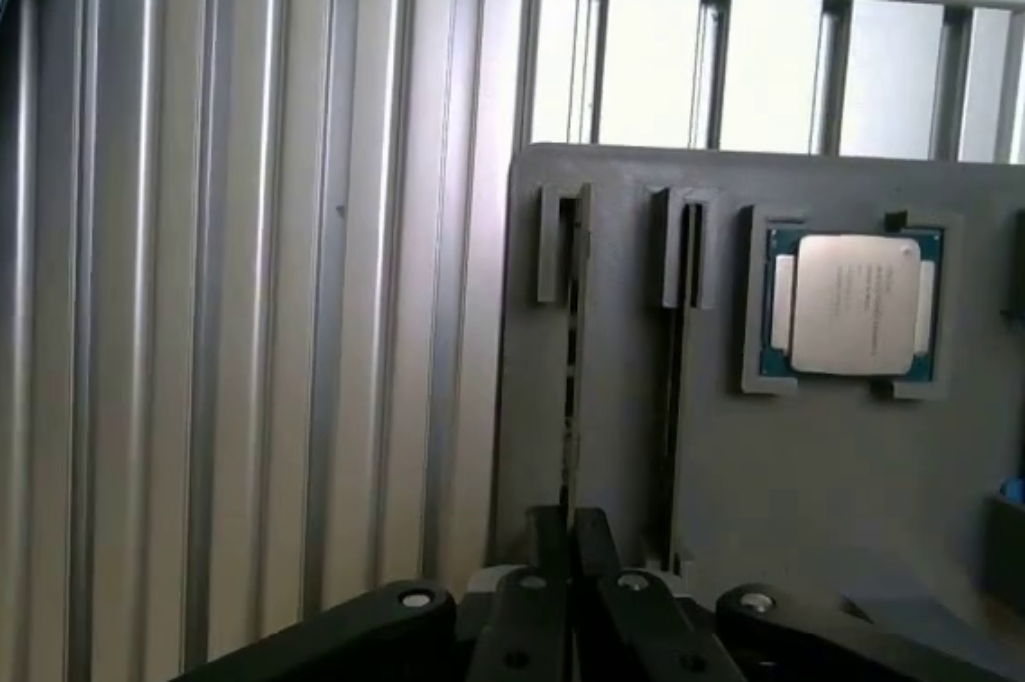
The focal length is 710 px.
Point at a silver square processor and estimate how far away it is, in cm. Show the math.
Position in the image: (856, 284)
Opposite edges: (850, 373), (860, 234)
Size in pixels = √((860 - 850)² + (373 - 234)²) = 139 px
Real size ≈ 4.2 cm
Depth = focal length · real size / size in pixels = 710 · 4.2 / 139 = 21.5 cm
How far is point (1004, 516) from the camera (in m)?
0.22
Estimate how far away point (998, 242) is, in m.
0.22
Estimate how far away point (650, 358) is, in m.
0.23
